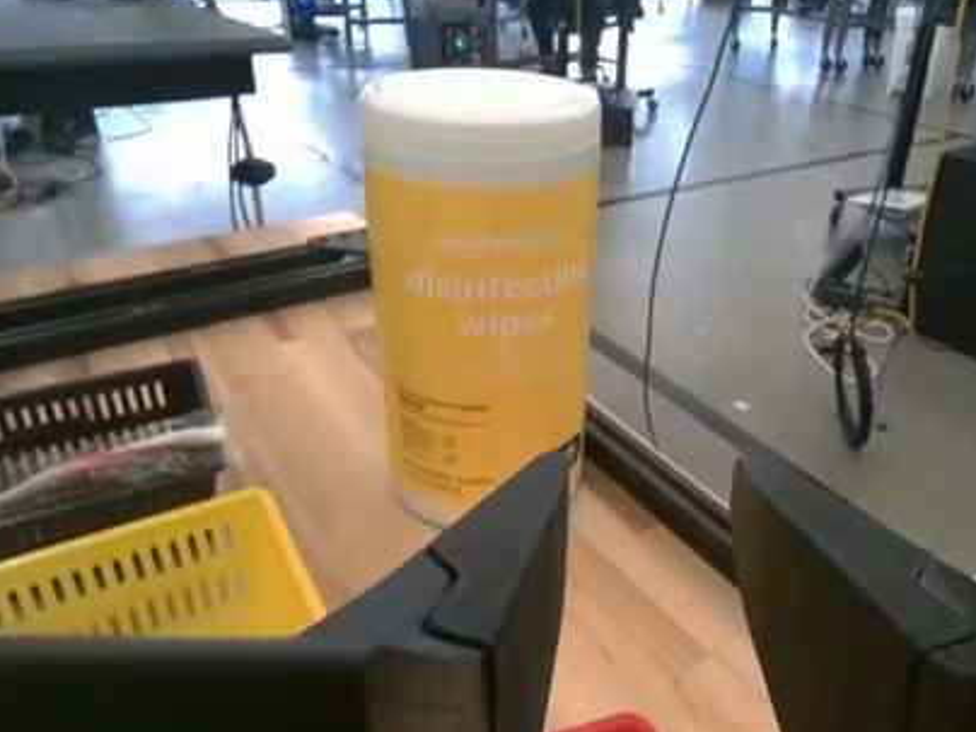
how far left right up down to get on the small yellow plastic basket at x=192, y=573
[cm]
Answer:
18.3 centimetres left, then 15.0 centimetres down.
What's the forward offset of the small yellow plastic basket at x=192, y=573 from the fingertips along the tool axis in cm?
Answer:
18.4 centimetres.
